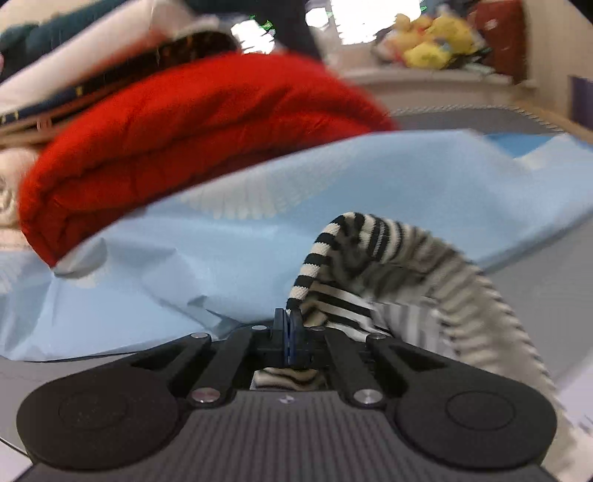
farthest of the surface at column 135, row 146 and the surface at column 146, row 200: The surface at column 146, row 200
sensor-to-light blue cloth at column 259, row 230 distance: 26.7 centimetres
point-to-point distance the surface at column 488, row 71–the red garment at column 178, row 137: 107.8 centimetres
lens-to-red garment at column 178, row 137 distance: 24.4 centimetres
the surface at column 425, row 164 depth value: 24.7 centimetres
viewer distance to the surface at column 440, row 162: 24.5 centimetres
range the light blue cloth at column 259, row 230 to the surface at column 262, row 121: 10.8 centimetres
